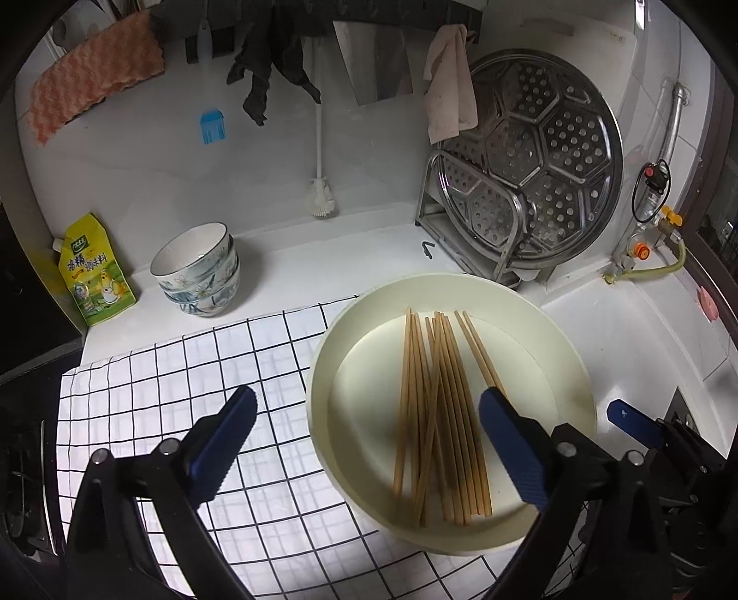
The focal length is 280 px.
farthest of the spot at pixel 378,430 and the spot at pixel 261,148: spot at pixel 261,148
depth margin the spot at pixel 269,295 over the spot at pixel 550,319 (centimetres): 10.8
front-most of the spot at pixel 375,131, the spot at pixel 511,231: spot at pixel 511,231
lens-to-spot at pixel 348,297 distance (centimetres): 35.6
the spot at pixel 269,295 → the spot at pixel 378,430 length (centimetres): 24.4
